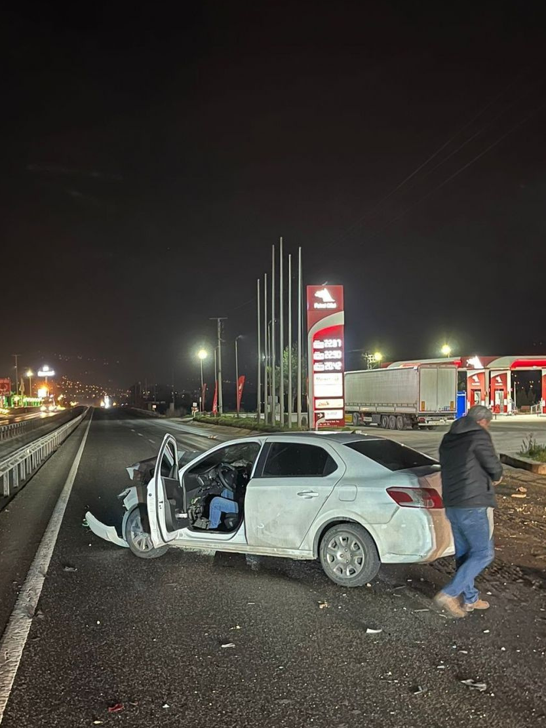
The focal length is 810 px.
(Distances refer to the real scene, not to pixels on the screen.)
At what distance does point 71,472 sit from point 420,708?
768 inches

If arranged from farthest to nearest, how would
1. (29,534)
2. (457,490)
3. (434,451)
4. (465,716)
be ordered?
1. (434,451)
2. (29,534)
3. (457,490)
4. (465,716)

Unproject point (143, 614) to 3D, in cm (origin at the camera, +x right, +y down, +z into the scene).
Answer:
(-115, 224, 705)

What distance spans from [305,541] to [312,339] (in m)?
27.4

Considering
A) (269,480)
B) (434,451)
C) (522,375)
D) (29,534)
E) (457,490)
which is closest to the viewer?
(457,490)

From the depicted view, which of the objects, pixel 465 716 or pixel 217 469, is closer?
pixel 465 716

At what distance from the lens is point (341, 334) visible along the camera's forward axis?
35.6 m

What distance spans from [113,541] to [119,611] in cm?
288

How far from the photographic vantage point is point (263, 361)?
59.7m

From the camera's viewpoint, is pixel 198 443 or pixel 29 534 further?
pixel 198 443

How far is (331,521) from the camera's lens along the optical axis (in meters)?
7.94

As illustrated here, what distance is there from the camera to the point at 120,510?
14162 millimetres

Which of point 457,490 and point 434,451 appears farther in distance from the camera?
point 434,451

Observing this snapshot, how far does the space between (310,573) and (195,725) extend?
4.32 meters

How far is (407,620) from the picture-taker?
6820mm

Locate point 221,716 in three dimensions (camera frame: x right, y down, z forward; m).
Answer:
(-0.30, 2.10, 4.67)

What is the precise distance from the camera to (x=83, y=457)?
2989cm

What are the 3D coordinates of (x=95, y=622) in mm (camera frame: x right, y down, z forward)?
(-1534, 2232, 6807)

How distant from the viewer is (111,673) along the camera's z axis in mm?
5457

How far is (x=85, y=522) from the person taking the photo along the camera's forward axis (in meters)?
12.8

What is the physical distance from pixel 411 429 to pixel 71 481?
34.6 meters

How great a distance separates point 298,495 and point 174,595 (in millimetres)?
1587

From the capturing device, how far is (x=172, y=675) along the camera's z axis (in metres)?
5.42
